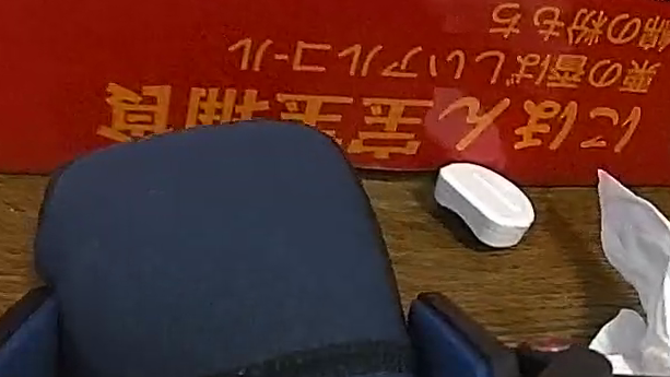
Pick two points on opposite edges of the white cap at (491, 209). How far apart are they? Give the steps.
Physical size ≈ 2.9 cm
Edges: (445, 166), (523, 238)
Size in the image = √((523 - 445)² + (238 - 166)²) = 106 px
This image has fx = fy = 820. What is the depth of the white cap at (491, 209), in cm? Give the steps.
Depth = focal length × physical size / size in the image = 820 × 2.9 / 106 = 22.4 cm
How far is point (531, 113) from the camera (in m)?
0.22
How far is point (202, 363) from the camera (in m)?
0.13
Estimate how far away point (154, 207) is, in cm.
15.5
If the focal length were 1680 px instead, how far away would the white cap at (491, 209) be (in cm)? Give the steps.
Depth = focal length × physical size / size in the image = 1680 × 2.9 / 106 = 46.0 cm
